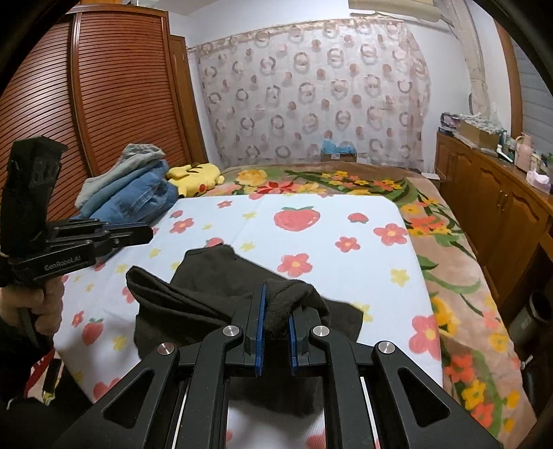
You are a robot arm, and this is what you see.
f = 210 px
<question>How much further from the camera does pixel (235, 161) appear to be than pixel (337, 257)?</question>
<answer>About 198.2 centimetres</answer>
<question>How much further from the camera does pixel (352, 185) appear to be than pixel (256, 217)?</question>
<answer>About 70.6 centimetres</answer>
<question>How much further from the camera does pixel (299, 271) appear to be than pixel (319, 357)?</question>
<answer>About 19.8 centimetres</answer>
